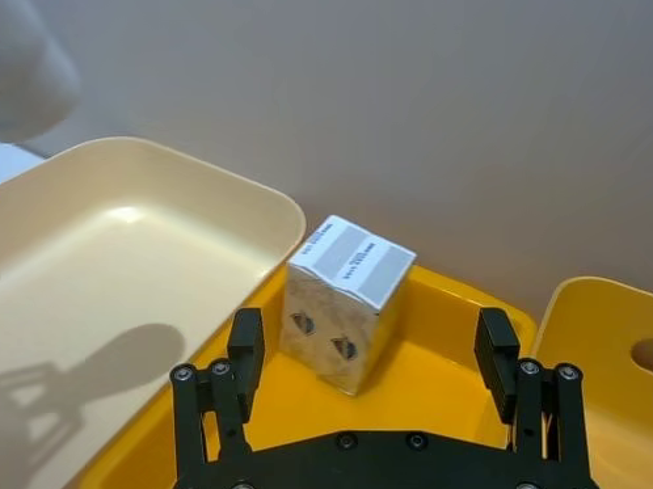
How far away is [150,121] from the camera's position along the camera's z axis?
1.566 feet

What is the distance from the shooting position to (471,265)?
1.241 feet

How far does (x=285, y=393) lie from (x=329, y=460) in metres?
0.271

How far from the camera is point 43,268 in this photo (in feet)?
1.528

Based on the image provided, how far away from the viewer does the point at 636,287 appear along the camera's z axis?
31.7 cm

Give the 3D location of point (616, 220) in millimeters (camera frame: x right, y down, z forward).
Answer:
(175, -14, 304)

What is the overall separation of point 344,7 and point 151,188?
286 mm

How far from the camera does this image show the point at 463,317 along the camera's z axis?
0.377 metres

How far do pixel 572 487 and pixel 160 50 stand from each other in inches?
16.54

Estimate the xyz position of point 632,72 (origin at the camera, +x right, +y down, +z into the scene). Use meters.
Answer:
(0.158, -0.089, 0.256)

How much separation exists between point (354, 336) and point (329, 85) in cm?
17.2

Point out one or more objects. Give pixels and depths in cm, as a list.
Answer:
- cartons (348, 300): 32.2 cm

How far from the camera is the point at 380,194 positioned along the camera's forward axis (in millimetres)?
385

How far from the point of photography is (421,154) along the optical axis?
0.348 m

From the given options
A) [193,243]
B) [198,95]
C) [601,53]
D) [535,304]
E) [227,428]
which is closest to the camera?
[227,428]

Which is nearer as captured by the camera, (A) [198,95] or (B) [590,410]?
(B) [590,410]

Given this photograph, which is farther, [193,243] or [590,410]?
[193,243]

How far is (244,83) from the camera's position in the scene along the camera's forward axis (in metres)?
0.395
